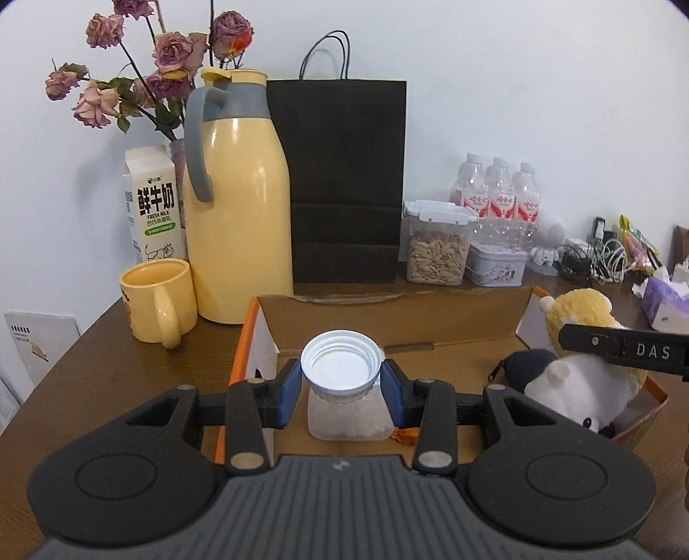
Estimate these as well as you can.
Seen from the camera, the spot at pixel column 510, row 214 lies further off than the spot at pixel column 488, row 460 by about 0.508 m.
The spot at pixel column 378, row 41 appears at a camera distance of 0.470 m.
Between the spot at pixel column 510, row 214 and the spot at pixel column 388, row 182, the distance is 0.279 m.
